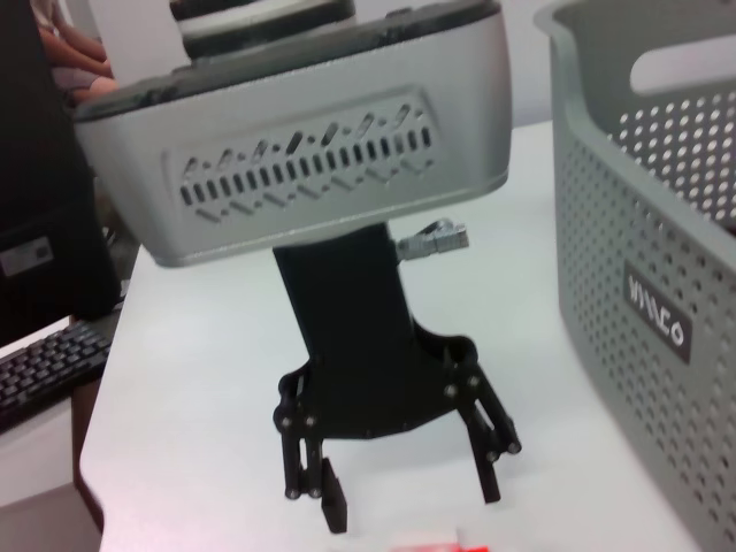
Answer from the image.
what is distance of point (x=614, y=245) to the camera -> about 32 centimeters
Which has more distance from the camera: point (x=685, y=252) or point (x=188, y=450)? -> point (x=188, y=450)
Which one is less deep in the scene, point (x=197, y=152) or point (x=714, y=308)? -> point (x=197, y=152)
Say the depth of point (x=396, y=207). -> about 20 centimeters
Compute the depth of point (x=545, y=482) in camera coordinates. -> about 34 centimeters
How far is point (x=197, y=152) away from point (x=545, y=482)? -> about 24 centimeters
